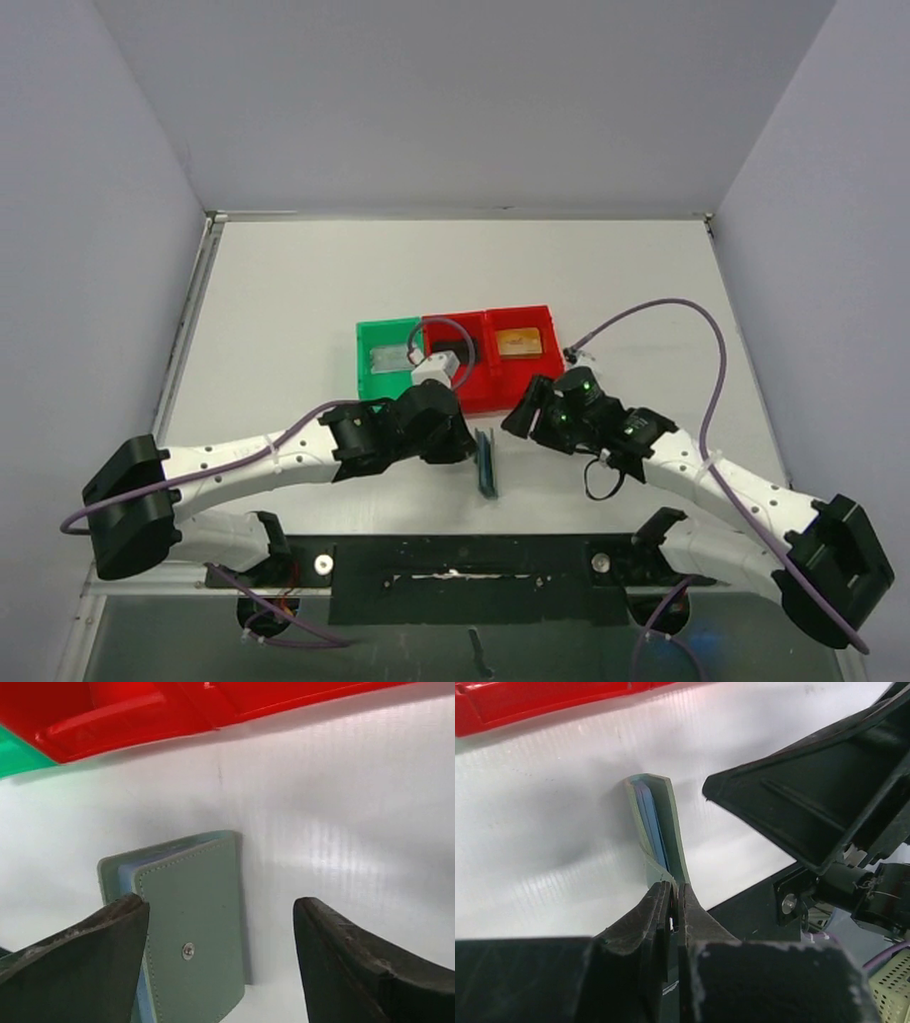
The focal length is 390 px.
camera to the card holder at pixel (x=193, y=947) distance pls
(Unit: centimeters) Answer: 19.4 cm
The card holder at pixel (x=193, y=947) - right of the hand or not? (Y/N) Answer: N
